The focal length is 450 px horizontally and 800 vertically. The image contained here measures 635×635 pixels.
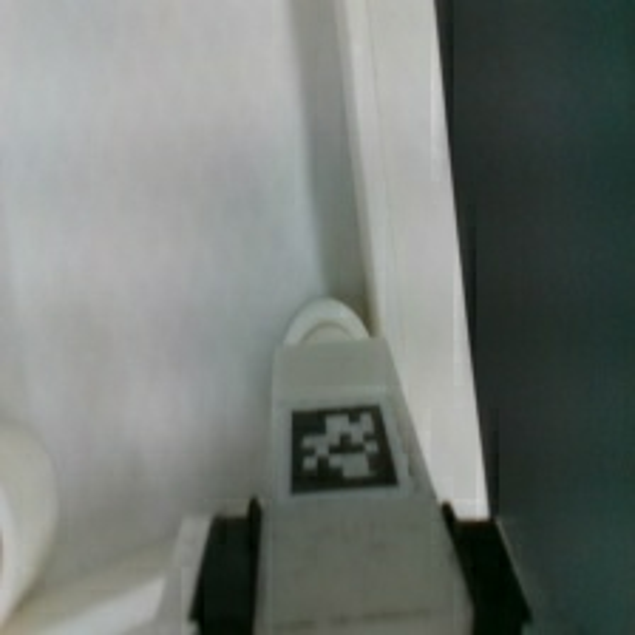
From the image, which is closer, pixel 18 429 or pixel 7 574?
pixel 7 574

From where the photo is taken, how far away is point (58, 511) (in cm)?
16.0

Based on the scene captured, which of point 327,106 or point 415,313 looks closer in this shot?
point 415,313

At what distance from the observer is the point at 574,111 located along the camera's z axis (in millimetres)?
170

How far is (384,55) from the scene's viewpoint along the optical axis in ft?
0.452

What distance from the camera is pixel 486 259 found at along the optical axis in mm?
170

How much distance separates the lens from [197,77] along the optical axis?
0.160m

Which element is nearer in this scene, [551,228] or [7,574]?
[7,574]

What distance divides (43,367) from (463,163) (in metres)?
0.157

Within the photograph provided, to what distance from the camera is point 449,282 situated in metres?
0.141

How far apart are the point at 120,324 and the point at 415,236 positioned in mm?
104

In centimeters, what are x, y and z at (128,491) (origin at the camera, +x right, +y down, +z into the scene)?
(-6.9, 3.6, 16.2)

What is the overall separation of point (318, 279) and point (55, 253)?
9.3 centimetres

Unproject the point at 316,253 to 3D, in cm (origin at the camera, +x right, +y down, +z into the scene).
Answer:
(-0.2, -1.2, 16.4)

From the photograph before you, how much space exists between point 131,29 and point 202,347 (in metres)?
0.068

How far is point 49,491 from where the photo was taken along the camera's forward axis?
0.156m

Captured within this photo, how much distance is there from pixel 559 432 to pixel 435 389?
6.5 cm

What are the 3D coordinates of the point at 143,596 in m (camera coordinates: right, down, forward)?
(-0.055, 0.049, 0.138)

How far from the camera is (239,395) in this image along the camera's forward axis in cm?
16.3

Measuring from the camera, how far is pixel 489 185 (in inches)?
6.65

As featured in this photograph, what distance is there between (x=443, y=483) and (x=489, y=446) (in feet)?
0.124
